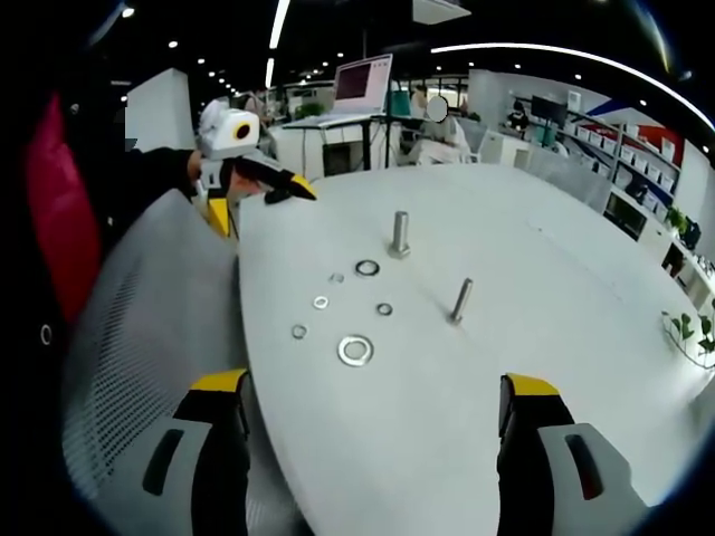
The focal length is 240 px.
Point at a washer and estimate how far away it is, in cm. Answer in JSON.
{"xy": [353, 340], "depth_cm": 23.4}
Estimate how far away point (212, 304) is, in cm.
24.2
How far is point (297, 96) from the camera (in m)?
3.054
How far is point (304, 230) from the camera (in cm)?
40.3
